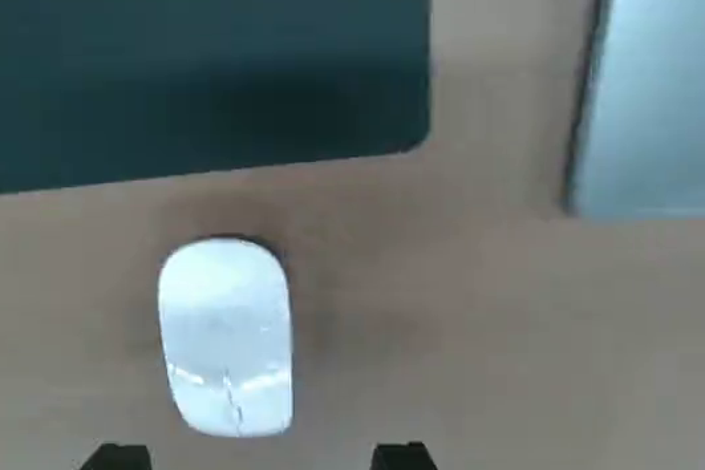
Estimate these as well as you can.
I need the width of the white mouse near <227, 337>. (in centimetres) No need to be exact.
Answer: Close to 6 cm.
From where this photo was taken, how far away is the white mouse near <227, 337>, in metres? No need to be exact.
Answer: I'd estimate 0.22 m.
